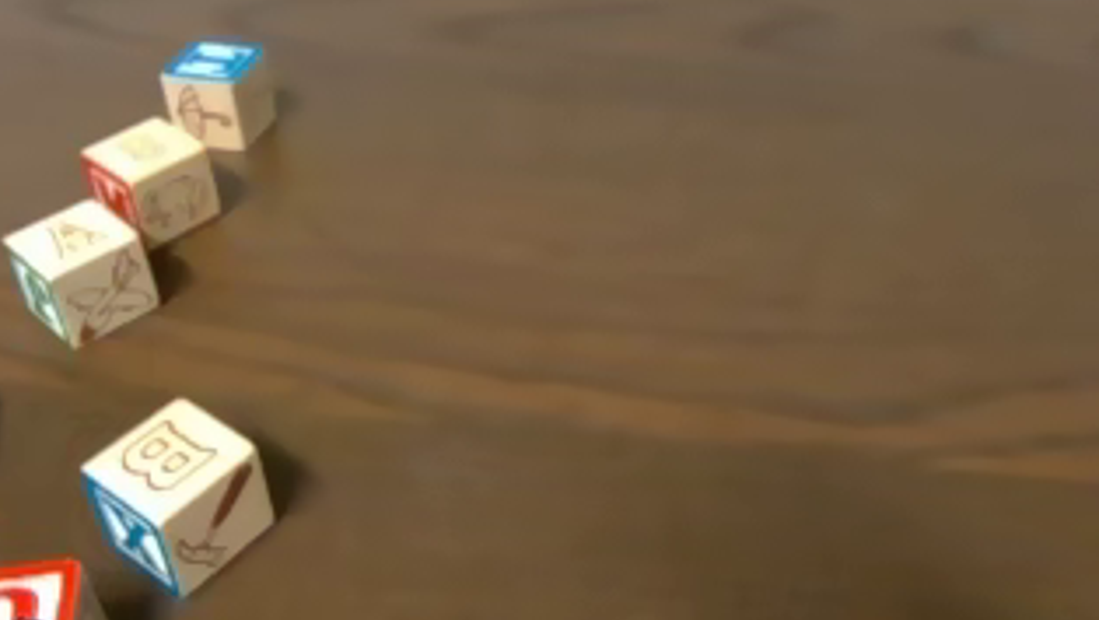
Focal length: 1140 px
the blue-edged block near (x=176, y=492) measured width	4.2 cm
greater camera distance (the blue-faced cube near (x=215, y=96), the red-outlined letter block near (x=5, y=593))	the blue-faced cube
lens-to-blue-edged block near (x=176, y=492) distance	26.5 cm
